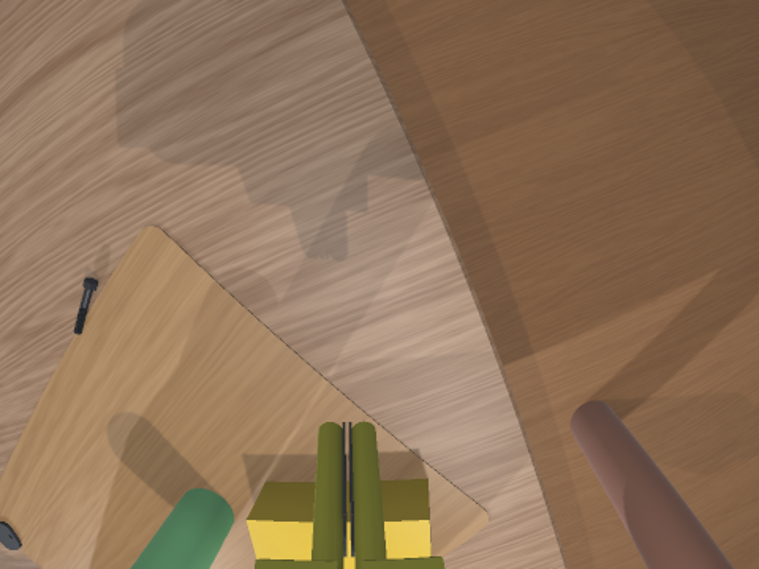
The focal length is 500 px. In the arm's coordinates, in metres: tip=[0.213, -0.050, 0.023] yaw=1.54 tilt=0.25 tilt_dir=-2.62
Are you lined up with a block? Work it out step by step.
Block: pixel (291, 520)
Spot straight below the gripper: (370, 355)
Gap right in the image: about -0.033 m
Gap up in the image: about -0.071 m
Image right, in the arm's axes = (cos(yaw), sin(yaw)) = (cos(1.54), sin(1.54)) = (0.031, 1.000)
Image up, in the arm's axes = (-sin(yaw), cos(yaw)) = (-1.000, 0.031)
Move = gap right * image right + gap up * image up = -0.033 * (0.031, 1.000) + (-0.071) * (-1.000, 0.031) = (0.070, -0.035) m
Target = tip + move = (0.213, -0.050) + (0.070, -0.035) = (0.283, -0.085) m
Distance to move = sqrt(0.070^2 + (-0.035)^2) = 0.078 m
Lined up (within 0.02 m)? 0.078 >= 0.02, so no
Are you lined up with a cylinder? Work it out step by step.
Cylinder: pixel (190, 533)
Spot straight below the gripper: (370, 355)
Gap right in the image: about -0.084 m
Gap up in the image: about -0.085 m
Image right, in the arm's axes = (cos(yaw), sin(yaw)) = (cos(1.54), sin(1.54)) = (0.031, 1.000)
Image up, in the arm's axes = (-sin(yaw), cos(yaw)) = (-1.000, 0.031)
Move = gap right * image right + gap up * image up = -0.084 * (0.031, 1.000) + (-0.085) * (-1.000, 0.031) = (0.082, -0.087) m
Target = tip + move = (0.213, -0.050) + (0.082, -0.087) = (0.295, -0.137) m
Distance to move = sqrt(0.082^2 + (-0.087)^2) = 0.120 m
Lined up (within 0.02 m)? 0.120 >= 0.02, so no
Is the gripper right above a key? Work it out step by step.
Key: pixel (3, 536)
Spot straight below the gripper: (370, 355)
Gap right in the image: about -0.286 m
Gap up in the image: about -0.172 m
Image right, in the arm's axes = (cos(yaw), sin(yaw)) = (cos(1.54), sin(1.54)) = (0.031, 1.000)
Image up, in the arm's axes = (-sin(yaw), cos(yaw)) = (-1.000, 0.031)
Move = gap right * image right + gap up * image up = -0.286 * (0.031, 1.000) + (-0.172) * (-1.000, 0.031) = (0.163, -0.291) m
Target = tip + move = (0.213, -0.050) + (0.163, -0.291) = (0.376, -0.341) m
Distance to move = sqrt(0.163^2 + (-0.291)^2) = 0.334 m
Lined up (within 0.02 m)? 0.334 >= 0.02, so no
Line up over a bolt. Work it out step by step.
Bolt: pixel (84, 304)
Spot straight below the gripper: (370, 355)
Gap right in the image: about -0.146 m
Gap up in the image: about 0.022 m
Image right, in the arm's axes = (cos(yaw), sin(yaw)) = (cos(1.54), sin(1.54)) = (0.031, 1.000)
Image up, in the arm's axes = (-sin(yaw), cos(yaw)) = (-1.000, 0.031)
Move = gap right * image right + gap up * image up = -0.146 * (0.031, 1.000) + 0.022 * (-1.000, 0.031) = (-0.027, -0.145) m
Target = tip + move = (0.213, -0.050) + (-0.027, -0.145) = (0.186, -0.195) m
Distance to move = sqrt((-0.027)^2 + (-0.145)^2) = 0.147 m
Lined up before the move (within 0.02 m)? 0.147 >= 0.02, so no
